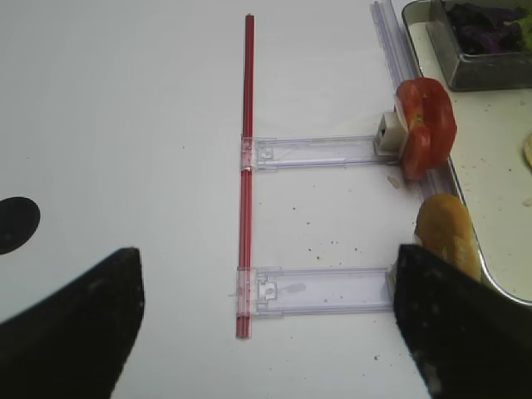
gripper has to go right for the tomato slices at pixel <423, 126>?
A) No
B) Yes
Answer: B) Yes
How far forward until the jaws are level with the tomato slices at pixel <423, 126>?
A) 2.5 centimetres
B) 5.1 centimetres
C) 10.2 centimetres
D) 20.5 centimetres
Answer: D) 20.5 centimetres
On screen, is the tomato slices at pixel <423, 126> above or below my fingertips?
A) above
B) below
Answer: A) above
